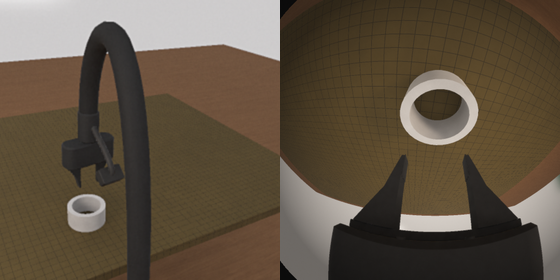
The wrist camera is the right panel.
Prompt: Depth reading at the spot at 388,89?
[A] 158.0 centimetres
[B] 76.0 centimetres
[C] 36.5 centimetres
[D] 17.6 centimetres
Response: [D]

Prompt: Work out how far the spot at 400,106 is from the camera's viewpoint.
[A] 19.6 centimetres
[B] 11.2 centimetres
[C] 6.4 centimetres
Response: [A]

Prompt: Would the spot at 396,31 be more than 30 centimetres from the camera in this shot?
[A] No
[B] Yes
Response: [A]

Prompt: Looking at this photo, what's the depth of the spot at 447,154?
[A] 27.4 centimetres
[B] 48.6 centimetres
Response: [A]

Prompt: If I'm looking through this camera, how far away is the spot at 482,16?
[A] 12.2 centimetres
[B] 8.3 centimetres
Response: [B]

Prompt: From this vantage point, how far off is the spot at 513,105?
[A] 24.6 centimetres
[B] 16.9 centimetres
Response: [B]

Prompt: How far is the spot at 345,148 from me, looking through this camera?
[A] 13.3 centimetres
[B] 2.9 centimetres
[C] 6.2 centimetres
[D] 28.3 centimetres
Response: [D]

